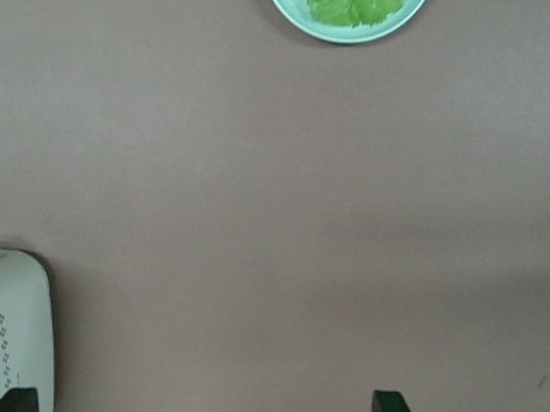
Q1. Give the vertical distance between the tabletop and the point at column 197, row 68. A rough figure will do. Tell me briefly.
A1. Its height is 0in.

